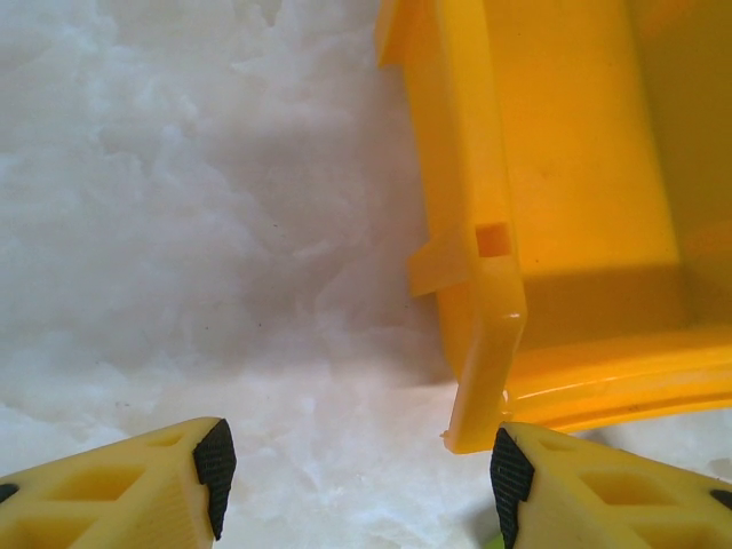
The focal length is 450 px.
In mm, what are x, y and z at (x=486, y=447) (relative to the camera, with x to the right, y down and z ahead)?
(38, 50, 133)

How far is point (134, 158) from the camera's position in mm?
166

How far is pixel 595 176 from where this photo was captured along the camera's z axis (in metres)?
0.18

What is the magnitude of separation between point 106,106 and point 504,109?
15.3 cm

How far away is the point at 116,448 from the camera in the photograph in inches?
2.97

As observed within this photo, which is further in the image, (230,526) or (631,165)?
(631,165)

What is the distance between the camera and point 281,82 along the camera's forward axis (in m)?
0.17

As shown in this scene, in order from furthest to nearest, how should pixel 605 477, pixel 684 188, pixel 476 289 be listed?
pixel 684 188
pixel 476 289
pixel 605 477

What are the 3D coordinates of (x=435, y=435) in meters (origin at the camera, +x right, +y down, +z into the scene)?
(0.028, 0.057, 0.163)

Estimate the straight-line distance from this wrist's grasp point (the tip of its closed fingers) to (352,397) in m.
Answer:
0.07

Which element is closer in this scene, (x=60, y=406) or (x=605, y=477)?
(x=605, y=477)

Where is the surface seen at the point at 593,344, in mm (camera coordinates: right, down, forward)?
(83, 24, 159)

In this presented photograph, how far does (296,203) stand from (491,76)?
89 mm

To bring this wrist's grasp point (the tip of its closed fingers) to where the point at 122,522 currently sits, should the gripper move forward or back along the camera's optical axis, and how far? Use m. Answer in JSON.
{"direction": "back", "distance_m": 0.038}

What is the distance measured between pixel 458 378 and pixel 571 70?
0.13m

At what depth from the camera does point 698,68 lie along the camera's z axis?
0.16m

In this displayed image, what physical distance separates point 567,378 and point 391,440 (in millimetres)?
67

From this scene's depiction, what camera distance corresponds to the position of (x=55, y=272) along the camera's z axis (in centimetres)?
15.9

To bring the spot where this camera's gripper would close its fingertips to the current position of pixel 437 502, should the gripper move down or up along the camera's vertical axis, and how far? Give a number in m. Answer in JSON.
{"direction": "down", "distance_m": 0.046}

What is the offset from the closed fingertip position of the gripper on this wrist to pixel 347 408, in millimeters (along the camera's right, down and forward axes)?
(-5, 13, 68)

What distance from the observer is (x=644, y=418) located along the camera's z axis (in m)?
0.13

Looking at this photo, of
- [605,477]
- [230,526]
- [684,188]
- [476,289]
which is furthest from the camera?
[684,188]

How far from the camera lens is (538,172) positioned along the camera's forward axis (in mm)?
176

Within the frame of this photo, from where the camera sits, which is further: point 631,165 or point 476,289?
point 631,165

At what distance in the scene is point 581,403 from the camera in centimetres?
13.1

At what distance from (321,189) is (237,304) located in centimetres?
5.3

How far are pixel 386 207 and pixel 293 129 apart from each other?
0.05 metres
